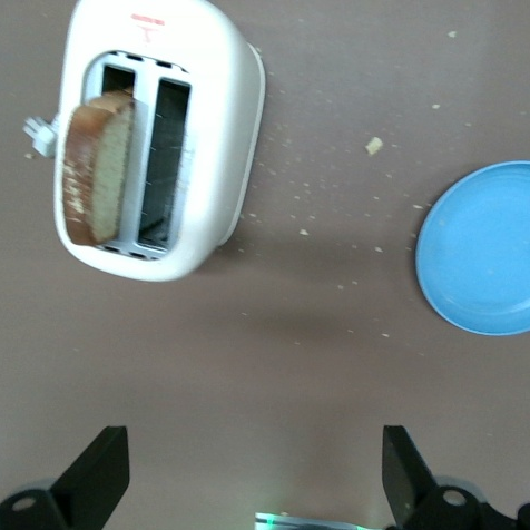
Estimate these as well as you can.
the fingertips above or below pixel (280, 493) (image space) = above
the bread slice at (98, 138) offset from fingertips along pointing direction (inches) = 4.7
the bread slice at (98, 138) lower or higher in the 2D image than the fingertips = higher
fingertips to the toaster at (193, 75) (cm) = 25.6
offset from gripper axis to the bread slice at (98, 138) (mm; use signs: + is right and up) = [-108, +137]
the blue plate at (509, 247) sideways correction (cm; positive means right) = +26.7
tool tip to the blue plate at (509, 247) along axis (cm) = 33.4
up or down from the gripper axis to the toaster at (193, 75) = up
